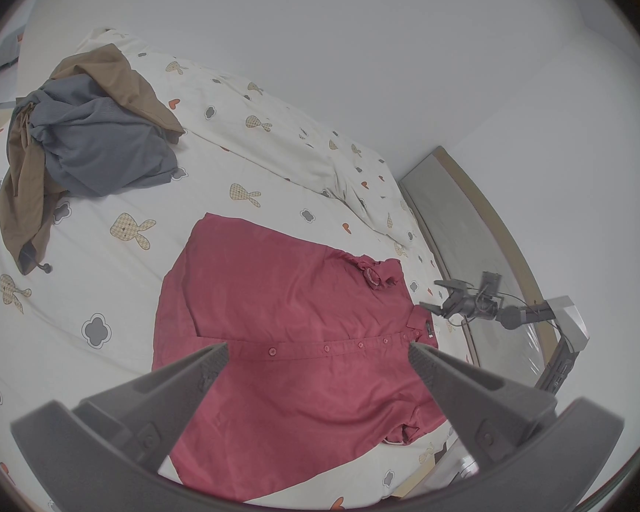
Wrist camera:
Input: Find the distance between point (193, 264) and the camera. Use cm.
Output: ~27 centimeters
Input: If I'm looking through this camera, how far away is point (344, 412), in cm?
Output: ~28 centimeters
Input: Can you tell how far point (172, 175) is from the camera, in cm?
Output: ~33 centimeters
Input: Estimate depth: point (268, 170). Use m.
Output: ~0.53 meters
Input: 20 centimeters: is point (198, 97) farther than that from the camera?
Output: Yes
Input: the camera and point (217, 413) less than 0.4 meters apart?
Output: Yes
